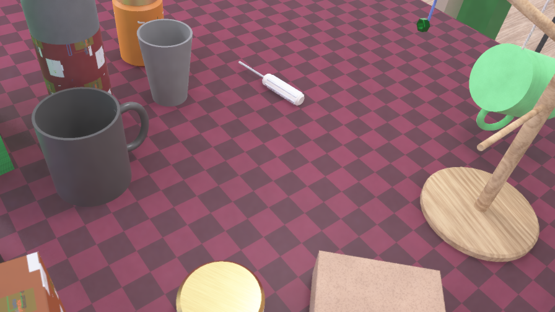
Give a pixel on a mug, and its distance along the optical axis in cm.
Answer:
[509,82], 59.5 cm

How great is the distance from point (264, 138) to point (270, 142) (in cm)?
1.0

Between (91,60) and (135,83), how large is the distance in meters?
0.172

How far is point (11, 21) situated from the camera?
81.3 cm

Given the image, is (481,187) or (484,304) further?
(481,187)

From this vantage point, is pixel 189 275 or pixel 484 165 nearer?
pixel 189 275

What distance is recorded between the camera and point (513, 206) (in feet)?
1.965

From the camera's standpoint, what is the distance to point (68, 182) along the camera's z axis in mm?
521

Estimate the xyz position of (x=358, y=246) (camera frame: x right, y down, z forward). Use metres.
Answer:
(0.095, 0.106, 0.548)

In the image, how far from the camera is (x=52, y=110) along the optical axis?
53.0cm

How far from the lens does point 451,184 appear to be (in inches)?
24.24

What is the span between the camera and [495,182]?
0.550m

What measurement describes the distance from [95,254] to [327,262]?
0.820 ft

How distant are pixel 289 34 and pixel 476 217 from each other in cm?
47.9

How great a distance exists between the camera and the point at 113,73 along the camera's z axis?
0.736 meters

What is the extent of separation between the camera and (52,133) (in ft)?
1.782

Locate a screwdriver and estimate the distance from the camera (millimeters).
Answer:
(280, 87), 724 millimeters

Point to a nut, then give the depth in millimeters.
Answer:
[423,25], 491 millimeters

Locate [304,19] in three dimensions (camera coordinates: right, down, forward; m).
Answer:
(0.053, -0.270, 0.922)

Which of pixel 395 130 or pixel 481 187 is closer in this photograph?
pixel 481 187
